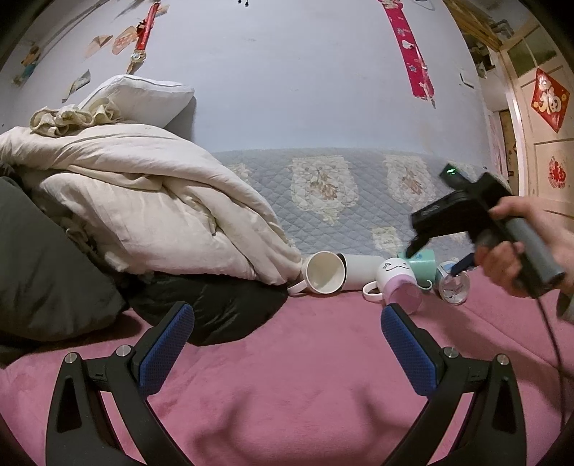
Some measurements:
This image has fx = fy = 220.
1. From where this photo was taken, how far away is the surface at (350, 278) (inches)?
around 16.3 inches
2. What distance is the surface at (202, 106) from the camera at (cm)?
around 63.1 centimetres
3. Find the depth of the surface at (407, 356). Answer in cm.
around 7.4 centimetres
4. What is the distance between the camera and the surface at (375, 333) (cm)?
around 27.3 centimetres
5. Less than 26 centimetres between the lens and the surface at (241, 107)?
no
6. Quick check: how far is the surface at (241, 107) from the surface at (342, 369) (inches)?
around 29.3 inches
